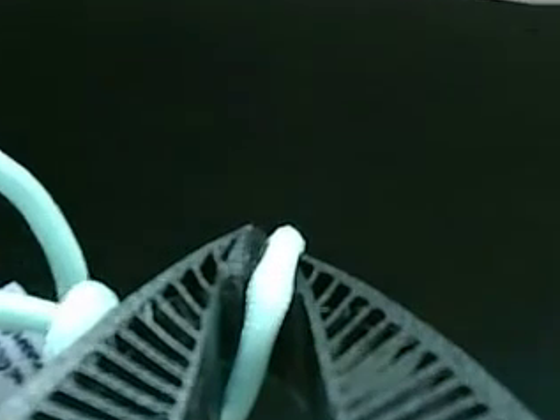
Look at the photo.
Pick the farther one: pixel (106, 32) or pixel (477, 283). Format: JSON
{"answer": "pixel (106, 32)"}
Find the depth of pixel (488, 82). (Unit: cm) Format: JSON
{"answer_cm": 41.1}
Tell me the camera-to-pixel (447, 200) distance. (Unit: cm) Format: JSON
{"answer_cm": 39.0}
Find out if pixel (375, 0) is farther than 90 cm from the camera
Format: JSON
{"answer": false}
